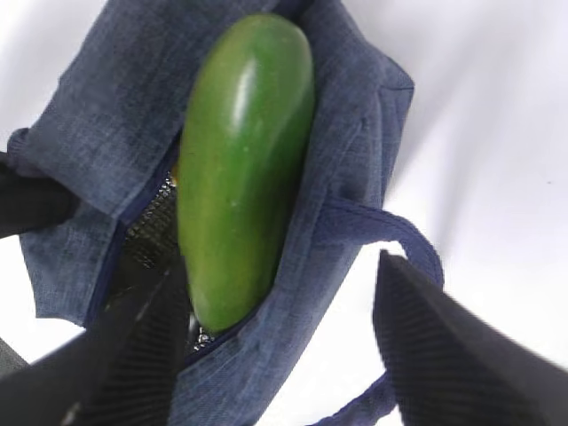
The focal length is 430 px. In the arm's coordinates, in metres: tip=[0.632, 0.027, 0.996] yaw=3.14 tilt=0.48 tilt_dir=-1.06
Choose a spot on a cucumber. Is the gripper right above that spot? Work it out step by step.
Cucumber: pixel (244, 169)
Where the gripper would land: (305, 265)
Gap right in the image ≈ -0.016 m
Gap up in the image ≈ 0.035 m
Image right, in the arm's axes = (cos(yaw), sin(yaw)) = (cos(3.14), sin(3.14)) = (-1.000, 0.002)
Image up, in the arm's axes = (-sin(yaw), cos(yaw)) = (-0.002, -1.000)
Move = gap right * image right + gap up * image up = -0.016 * (-1.000, 0.002) + 0.035 * (-0.002, -1.000) = (0.016, -0.035) m
Target = tip + move = (0.632, 0.027) + (0.016, -0.035) = (0.648, -0.008) m
Distance to move = sqrt(0.016^2 + (-0.035)^2) = 0.038 m
Lined up (within 0.02 m)? 0.038 >= 0.02, so no
